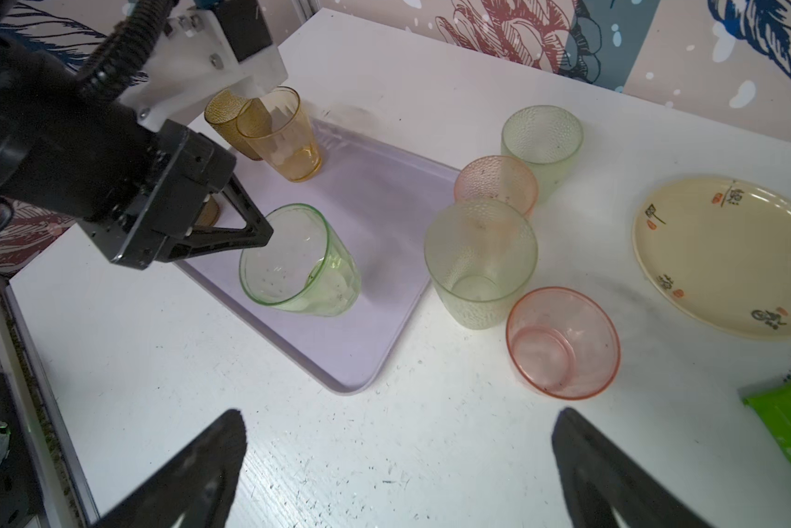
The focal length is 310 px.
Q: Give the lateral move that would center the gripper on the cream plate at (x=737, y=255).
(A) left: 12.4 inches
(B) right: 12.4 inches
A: B
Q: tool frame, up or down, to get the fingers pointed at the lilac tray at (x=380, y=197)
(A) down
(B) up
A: A
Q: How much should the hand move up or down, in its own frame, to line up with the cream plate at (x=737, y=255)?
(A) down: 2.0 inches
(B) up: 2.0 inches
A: A
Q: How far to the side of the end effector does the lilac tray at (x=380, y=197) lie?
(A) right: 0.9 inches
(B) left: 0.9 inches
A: B
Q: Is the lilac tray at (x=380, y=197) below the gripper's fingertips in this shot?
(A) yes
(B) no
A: B
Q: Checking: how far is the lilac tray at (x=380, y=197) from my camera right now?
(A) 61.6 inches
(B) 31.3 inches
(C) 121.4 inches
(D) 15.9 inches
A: D
